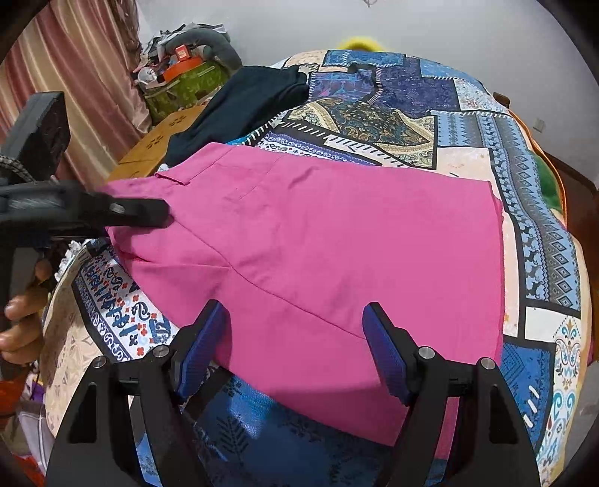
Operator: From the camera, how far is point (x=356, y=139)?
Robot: 298 mm.
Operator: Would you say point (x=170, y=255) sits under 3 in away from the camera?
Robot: No.
